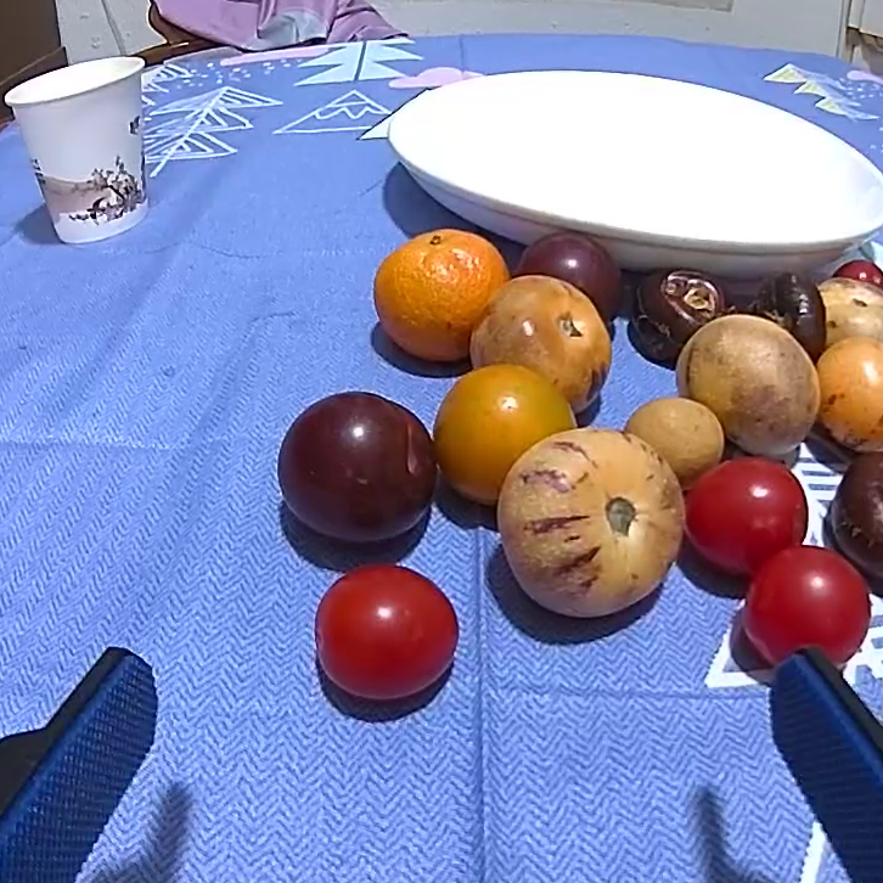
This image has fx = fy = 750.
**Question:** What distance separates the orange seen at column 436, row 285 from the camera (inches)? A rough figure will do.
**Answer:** 9 in

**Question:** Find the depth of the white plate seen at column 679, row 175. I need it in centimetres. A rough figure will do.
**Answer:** 38 cm

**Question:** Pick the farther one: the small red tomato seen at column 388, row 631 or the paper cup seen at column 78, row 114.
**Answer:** The paper cup

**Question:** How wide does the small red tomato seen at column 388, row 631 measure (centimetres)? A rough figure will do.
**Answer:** 3 cm

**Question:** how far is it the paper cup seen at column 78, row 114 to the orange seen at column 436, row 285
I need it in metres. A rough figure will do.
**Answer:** 0.21 m

